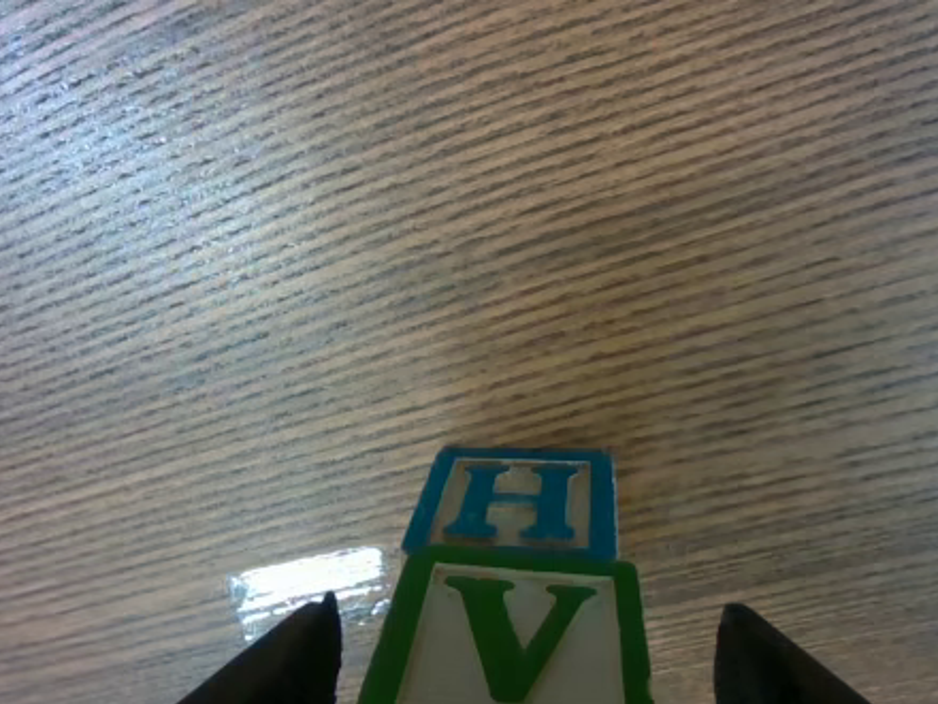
<question>how far to the blue-faced top cube from the fingertips
Round it.</question>
<answer>0.02 metres</answer>
